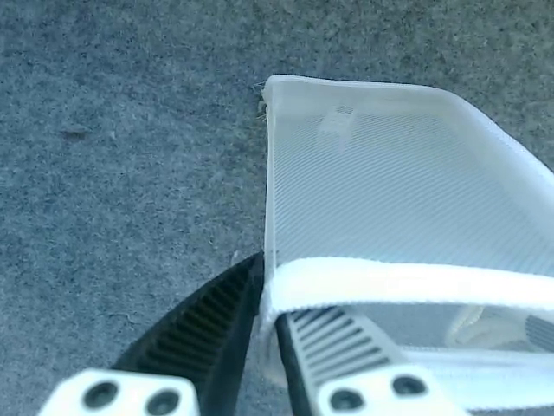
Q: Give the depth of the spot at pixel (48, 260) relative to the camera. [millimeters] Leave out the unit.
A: 288
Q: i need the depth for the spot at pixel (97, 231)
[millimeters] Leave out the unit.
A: 286
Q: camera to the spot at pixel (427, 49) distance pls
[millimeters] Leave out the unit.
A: 277
